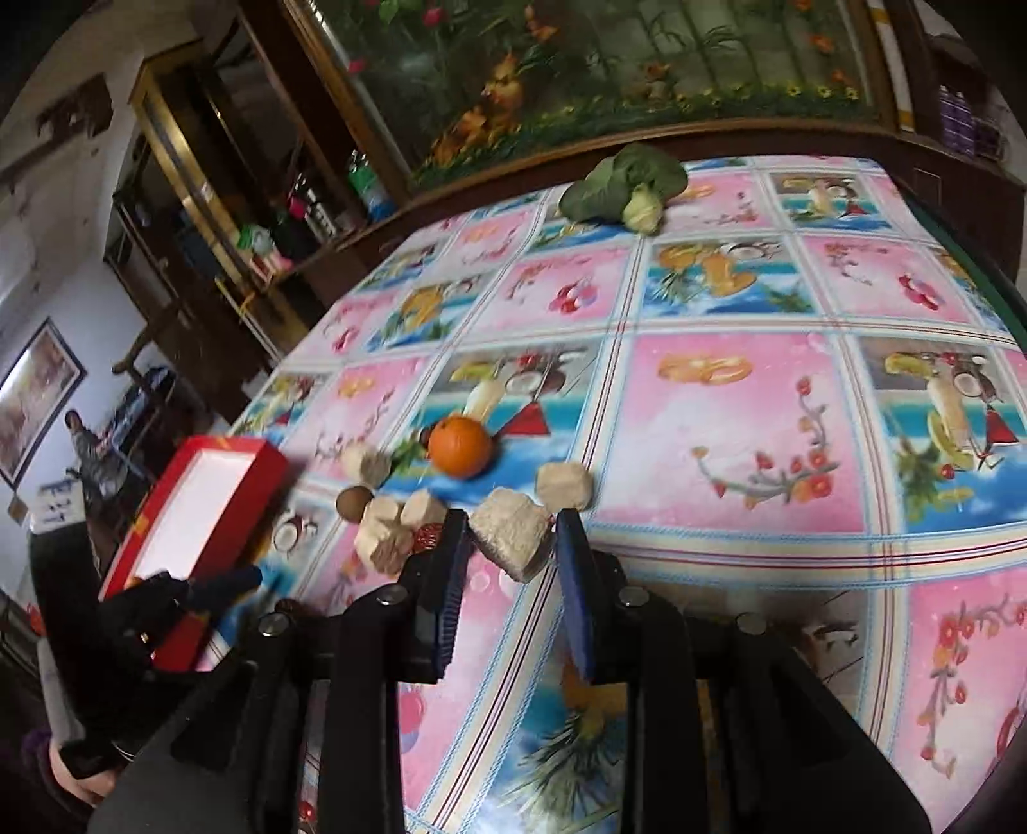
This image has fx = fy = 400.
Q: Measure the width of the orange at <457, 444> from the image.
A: 3.4 cm.
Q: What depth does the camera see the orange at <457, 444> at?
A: 19.7 cm.
